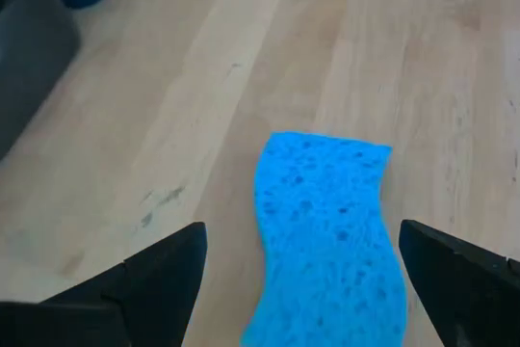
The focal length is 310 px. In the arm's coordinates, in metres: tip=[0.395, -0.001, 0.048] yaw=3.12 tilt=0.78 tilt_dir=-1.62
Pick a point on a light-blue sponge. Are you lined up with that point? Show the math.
Light-blue sponge: pixel (332, 231)
Where the gripper would land if lowered straight down: (291, 256)
Gap right in the picture ~ 0.021 m
Gap up in the picture ~ 0.011 m
Picture right, in the arm's axes = (cos(yaw), sin(yaw)) = (cos(3.12), sin(3.12)) = (-1.000, 0.022)
Picture up, in the arm's axes = (-sin(yaw), cos(yaw)) = (-0.022, -1.000)
Move = gap right * picture right + gap up * picture up = 0.021 * (-1.000, 0.022) + 0.011 * (-0.022, -1.000) = (-0.021, -0.011) m
Target = tip + move = (0.395, -0.001) + (-0.021, -0.011) = (0.374, -0.012) m
Distance to move = sqrt((-0.021)**2 + (-0.011)**2) = 0.024 m
Lined up (within 0.02 m)? 0.024 >= 0.02, so no
